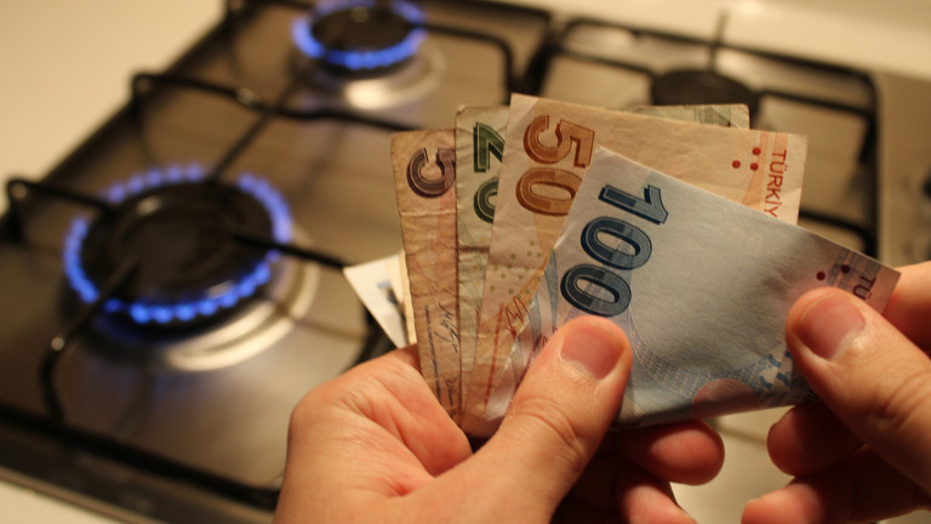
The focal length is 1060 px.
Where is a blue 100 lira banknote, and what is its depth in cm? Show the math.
Pixel: (685, 291)
Edges: (540, 284), (885, 302)
Span in the image = √((885 - 540)² + (302 - 284)²) = 345 px
True span ≈ 8.4 cm
Distance = focal length · true span / span in the image = 1060 · 8.4 / 345 = 25.8 cm
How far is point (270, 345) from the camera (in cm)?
32.6
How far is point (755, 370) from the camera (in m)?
0.259
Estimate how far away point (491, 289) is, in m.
0.273
